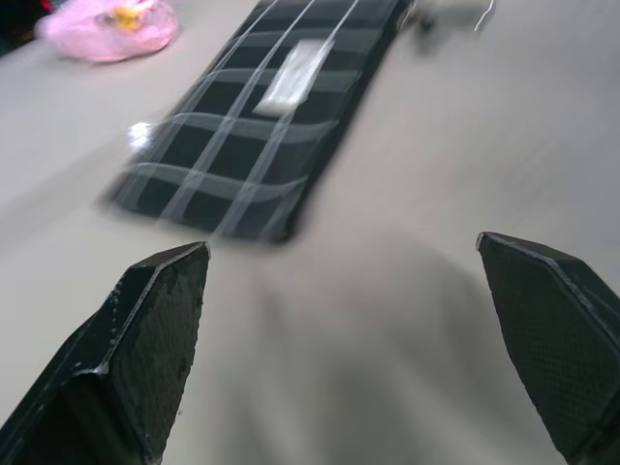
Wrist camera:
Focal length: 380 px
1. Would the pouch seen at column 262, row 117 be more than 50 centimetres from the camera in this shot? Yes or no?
no
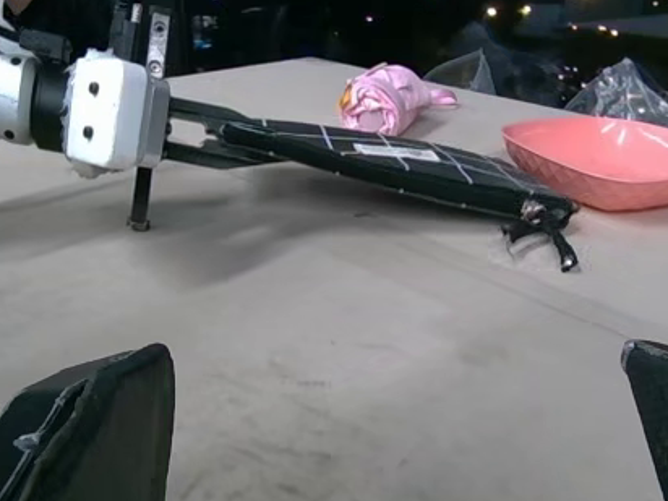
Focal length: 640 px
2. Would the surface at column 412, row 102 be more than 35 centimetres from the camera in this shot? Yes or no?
yes
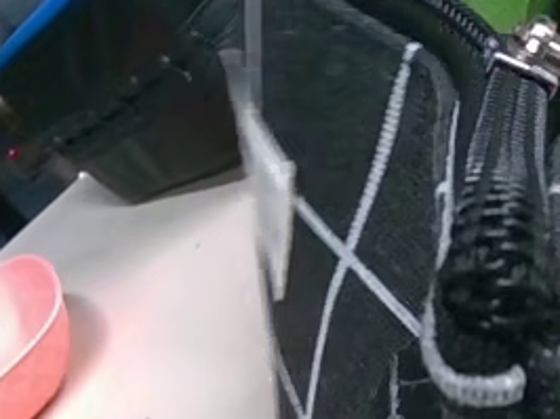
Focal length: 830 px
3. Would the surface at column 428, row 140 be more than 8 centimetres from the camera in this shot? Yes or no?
yes
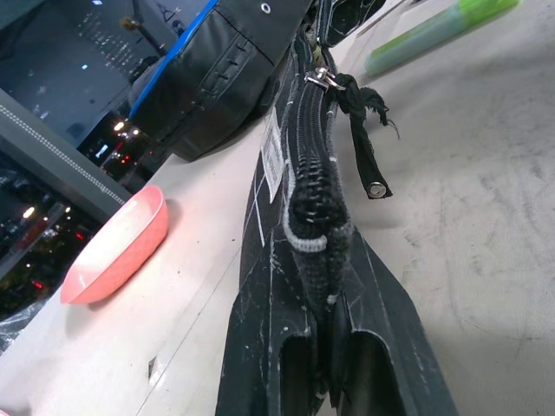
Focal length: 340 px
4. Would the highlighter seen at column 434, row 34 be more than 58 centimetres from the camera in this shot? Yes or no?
no
